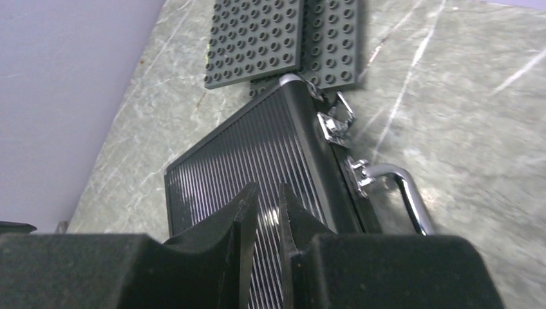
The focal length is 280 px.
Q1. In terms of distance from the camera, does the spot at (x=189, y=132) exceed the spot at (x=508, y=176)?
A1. Yes

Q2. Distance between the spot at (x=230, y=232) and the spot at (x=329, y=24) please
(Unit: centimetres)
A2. 26.0 cm

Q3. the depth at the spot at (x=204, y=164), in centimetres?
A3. 28.4 cm

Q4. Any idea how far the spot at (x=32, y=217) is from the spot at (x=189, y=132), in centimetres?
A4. 53.6 cm

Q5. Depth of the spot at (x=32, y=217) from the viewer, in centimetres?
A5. 65.7 cm

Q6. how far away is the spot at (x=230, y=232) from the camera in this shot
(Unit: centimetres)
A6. 8.1 cm

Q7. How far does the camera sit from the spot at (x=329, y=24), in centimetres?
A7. 28.1 cm

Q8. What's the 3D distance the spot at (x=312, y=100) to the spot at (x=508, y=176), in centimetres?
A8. 14.8 cm

